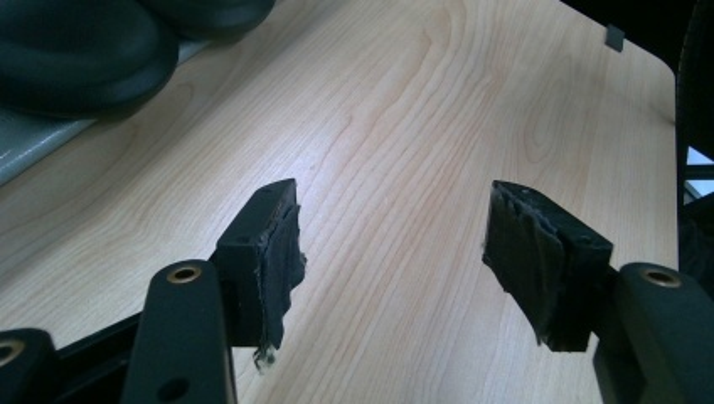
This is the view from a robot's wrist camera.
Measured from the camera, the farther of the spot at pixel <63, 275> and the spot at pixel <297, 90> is the spot at pixel <297, 90>.
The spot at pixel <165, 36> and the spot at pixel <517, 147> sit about 24.8 cm from each other.
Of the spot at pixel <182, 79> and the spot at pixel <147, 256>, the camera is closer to the spot at pixel <147, 256>.
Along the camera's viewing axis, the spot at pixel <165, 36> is 20.0 cm out.
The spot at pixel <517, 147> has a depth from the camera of 28.0 cm.
